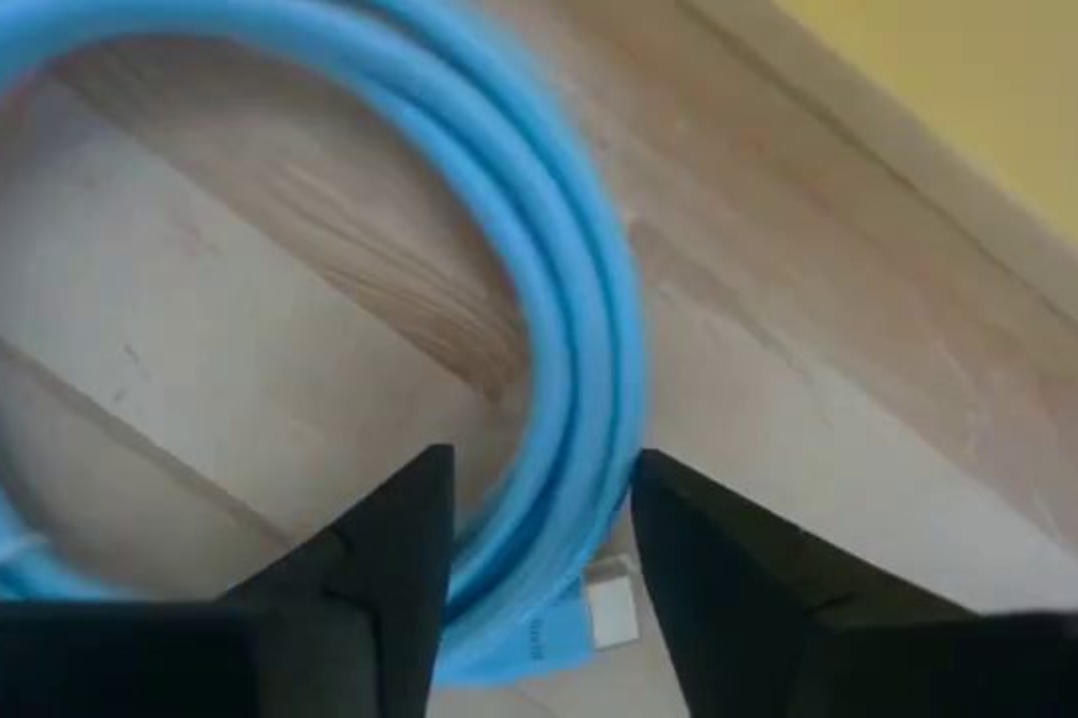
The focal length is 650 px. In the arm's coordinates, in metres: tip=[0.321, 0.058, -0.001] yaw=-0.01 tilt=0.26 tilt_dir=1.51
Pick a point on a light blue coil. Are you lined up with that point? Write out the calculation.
Light blue coil: at (414, 52)
Where the gripper would land: (546, 470)
Error right in the picture ≈ -0.022 m
Error up in the picture ≈ 0.067 m
Picture right, in the arm's axes = (cos(yaw), sin(yaw)) = (cos(-0.01), sin(-0.01)) = (1.000, -0.010)
Picture up, in the arm's axes = (-sin(yaw), cos(yaw)) = (0.010, 1.000)
Move = error right × picture right + error up × picture up = -0.022 × (1.000, -0.010) + 0.067 × (0.010, 1.000) = (-0.021, 0.067) m
Target = tip + move = (0.321, 0.058) + (-0.021, 0.067) = (0.300, 0.125) m
Length of the move = √((-0.021)² + 0.067²) = 0.070 m
Lined up (within 0.02 m)? 0.070 ≥ 0.02, so no
